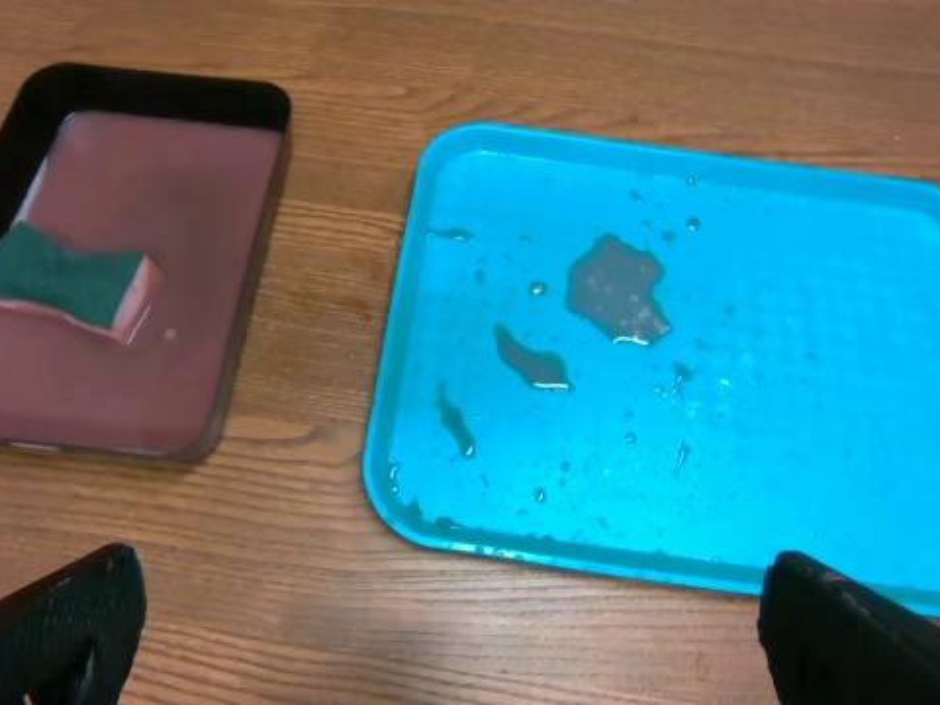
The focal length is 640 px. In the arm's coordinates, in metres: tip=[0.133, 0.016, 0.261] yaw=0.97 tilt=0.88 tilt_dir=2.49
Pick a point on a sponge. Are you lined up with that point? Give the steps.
Sponge: pixel (83, 286)
Where the gripper would land if it went straight down: (416, 623)
Gap right in the image ≈ -0.203 m
Gap up in the image ≈ 0.182 m
Image right, in the arm's axes = (cos(yaw), sin(yaw)) = (cos(0.97), sin(0.97)) = (0.565, 0.825)
Image up, in the arm's axes = (-sin(yaw), cos(yaw)) = (-0.825, 0.565)
Move = gap right * image right + gap up * image up = -0.203 * (0.565, 0.825) + 0.182 * (-0.825, 0.565) = (-0.265, -0.065) m
New position = tip + move = (0.133, 0.016) + (-0.265, -0.065) = (-0.132, -0.049) m
Distance to move = sqrt((-0.265)^2 + (-0.065)^2) = 0.273 m
Lined up (within 0.02 m)? 0.273 >= 0.02, so no
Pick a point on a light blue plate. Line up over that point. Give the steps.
Light blue plate: pixel (817, 427)
Where the gripper would land if it went straight down: (416, 623)
Gap right in the image ≈ 0.247 m
Gap up in the image ≈ 0.112 m
Image right, in the arm's axes = (cos(yaw), sin(yaw)) = (cos(0.97), sin(0.97)) = (0.565, 0.825)
Image up, in the arm's axes = (-sin(yaw), cos(yaw)) = (-0.825, 0.565)
Move = gap right * image right + gap up * image up = 0.247 * (0.565, 0.825) + 0.112 * (-0.825, 0.565) = (0.047, 0.267) m
New position = tip + move = (0.133, 0.016) + (0.047, 0.267) = (0.180, 0.283) m
Distance to move = sqrt(0.047^2 + 0.267^2) = 0.271 m
Lined up before the move (within 0.02 m)? 0.271 >= 0.02, so no
